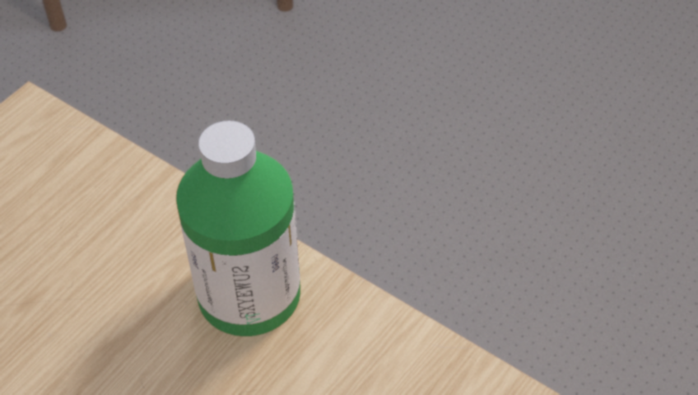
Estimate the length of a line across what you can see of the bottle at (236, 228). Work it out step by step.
Real size ≈ 6.5 cm
Edges: (184, 239), (294, 217)
Apparent size = √((294 − 184)² + (239 − 217)²) = 112 px
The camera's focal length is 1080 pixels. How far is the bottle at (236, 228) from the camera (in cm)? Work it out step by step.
Depth = focal length × real size / apparent size = 1080 × 6.5 / 112 = 62.7 cm
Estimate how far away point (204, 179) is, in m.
0.593
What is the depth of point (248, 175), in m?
0.591
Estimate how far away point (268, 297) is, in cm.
65.0
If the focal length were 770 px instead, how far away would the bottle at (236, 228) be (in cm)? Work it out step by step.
Depth = focal length × real size / apparent size = 770 × 6.5 / 112 = 44.7 cm
